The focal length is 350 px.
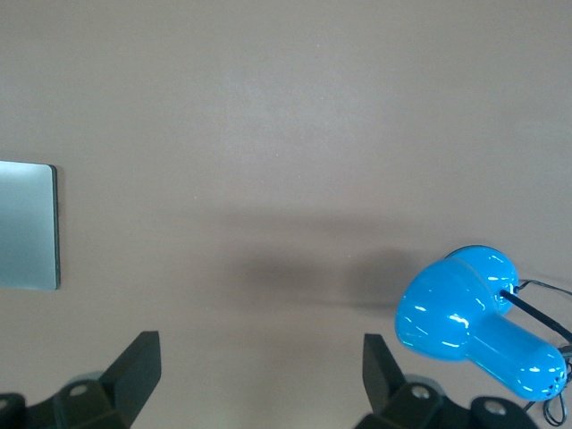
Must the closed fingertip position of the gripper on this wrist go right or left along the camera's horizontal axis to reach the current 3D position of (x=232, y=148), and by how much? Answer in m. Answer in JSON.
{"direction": "left", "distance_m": 0.077}

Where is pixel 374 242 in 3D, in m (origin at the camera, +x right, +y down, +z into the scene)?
(0.141, 0.044, 0.570)

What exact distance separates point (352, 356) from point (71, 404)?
0.567 metres

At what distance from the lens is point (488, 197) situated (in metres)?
0.555

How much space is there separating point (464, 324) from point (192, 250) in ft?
1.353

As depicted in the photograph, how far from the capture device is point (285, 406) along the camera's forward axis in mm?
620

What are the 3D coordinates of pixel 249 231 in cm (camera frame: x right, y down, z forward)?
(-6.3, 2.5, 56.8)

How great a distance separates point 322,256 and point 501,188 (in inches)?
12.20

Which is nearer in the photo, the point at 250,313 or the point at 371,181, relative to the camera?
the point at 371,181

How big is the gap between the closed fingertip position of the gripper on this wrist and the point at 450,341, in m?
0.246

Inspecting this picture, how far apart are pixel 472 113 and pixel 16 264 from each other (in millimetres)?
781

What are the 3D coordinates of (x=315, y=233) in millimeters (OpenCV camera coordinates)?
(44, 29, 568)

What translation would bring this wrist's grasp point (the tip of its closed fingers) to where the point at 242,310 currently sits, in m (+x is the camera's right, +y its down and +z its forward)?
(-0.067, 0.102, 0.427)

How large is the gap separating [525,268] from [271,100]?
50.1cm

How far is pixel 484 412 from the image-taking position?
0.094m

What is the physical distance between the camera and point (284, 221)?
1.855 feet

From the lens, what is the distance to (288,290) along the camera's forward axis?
584 millimetres

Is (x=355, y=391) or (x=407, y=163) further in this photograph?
(x=355, y=391)

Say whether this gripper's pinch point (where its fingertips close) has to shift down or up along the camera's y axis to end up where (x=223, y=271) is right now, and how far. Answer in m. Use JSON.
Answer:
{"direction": "down", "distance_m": 0.033}

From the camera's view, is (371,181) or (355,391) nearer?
(371,181)

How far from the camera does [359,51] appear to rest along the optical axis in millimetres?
522

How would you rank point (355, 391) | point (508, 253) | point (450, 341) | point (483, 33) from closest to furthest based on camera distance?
point (450, 341), point (483, 33), point (508, 253), point (355, 391)

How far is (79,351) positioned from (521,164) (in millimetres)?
812

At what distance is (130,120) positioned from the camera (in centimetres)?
54.2

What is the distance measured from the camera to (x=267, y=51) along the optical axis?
0.523 meters

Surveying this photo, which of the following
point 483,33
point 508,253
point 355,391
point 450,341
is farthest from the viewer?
point 355,391

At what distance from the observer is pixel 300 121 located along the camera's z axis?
54.0 cm
